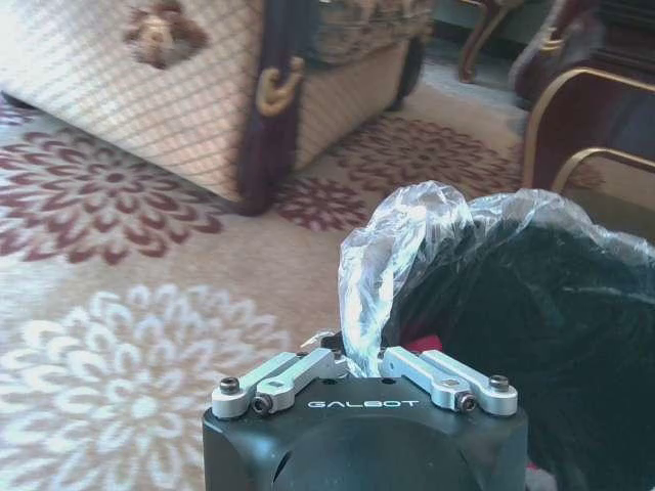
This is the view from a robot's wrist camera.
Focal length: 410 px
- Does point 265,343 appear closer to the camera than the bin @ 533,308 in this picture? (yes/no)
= no
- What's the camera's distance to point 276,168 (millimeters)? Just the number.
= 823
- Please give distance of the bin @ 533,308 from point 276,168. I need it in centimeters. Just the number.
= 64.6
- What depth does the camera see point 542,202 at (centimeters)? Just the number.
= 24.9
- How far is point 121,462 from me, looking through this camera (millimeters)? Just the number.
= 474
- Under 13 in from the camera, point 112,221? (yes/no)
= no
